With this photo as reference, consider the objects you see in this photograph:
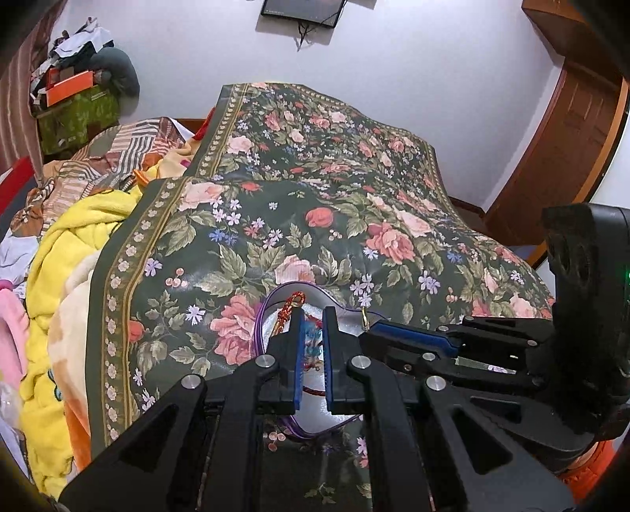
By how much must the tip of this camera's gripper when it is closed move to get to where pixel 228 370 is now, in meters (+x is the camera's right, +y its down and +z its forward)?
(-0.057, 0.042, 0.007)

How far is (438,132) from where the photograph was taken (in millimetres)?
1419

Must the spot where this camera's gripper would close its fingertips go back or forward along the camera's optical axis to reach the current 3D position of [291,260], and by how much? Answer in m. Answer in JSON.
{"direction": "forward", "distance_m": 0.077}

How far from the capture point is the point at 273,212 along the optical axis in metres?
0.243

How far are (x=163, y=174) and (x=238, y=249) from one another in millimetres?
310

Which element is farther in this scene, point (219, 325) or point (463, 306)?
point (463, 306)

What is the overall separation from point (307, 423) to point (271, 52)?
1484mm

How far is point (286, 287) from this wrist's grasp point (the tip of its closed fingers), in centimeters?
3.6

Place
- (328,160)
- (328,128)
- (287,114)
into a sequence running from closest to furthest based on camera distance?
1. (328,160)
2. (287,114)
3. (328,128)

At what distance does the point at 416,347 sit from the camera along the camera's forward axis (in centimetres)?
11.5

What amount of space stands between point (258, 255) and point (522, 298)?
333 mm

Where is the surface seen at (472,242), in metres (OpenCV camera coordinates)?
(0.241, -0.018, 0.317)

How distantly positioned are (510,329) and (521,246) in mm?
1833

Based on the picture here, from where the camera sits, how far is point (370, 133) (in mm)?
639

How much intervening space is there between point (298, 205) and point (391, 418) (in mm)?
221

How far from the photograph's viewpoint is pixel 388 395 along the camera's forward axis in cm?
6.2

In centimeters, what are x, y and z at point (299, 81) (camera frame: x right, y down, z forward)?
(-9.6, -98.0, 112.6)

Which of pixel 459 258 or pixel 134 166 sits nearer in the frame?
pixel 459 258

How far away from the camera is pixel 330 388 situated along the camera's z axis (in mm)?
70

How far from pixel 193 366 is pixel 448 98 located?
183.7 cm

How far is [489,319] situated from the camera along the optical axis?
132 mm

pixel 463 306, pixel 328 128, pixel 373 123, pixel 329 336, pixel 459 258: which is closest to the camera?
pixel 329 336

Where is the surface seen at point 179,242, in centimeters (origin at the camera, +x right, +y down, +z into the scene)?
(-11.9, -1.0, 18.7)

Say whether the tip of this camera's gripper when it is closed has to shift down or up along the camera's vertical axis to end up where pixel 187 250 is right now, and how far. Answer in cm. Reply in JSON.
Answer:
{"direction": "up", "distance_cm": 3.7}

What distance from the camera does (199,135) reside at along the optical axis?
20.24 inches

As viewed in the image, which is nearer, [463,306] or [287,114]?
[463,306]

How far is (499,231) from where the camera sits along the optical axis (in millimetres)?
1716
